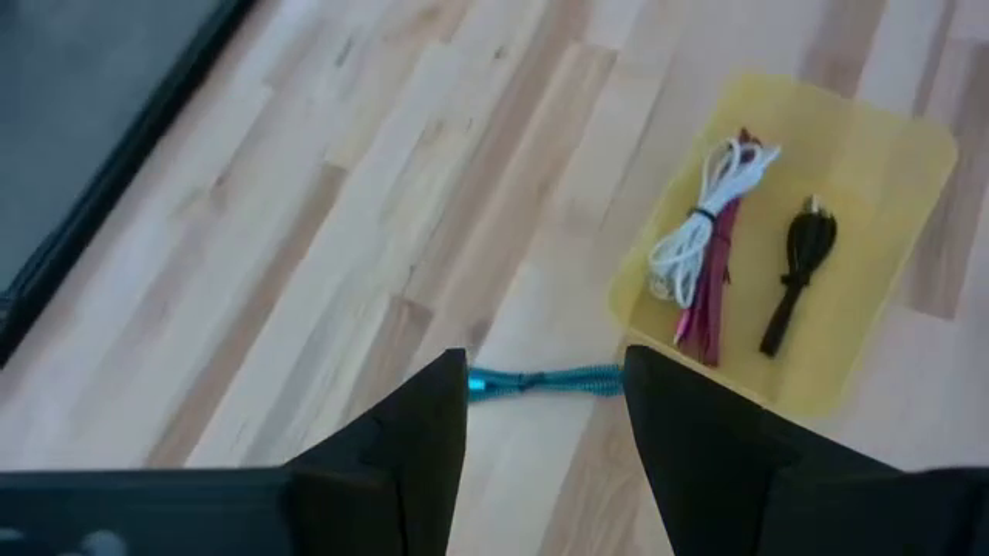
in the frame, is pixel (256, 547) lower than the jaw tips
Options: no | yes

yes

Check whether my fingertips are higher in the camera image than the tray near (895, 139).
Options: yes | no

no

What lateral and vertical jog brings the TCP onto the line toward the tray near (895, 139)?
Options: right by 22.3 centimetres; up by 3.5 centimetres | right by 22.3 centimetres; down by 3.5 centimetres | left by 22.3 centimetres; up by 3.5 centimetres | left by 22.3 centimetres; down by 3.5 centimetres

right by 22.3 centimetres; up by 3.5 centimetres

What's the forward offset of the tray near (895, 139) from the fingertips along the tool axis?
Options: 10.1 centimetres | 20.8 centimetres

20.8 centimetres

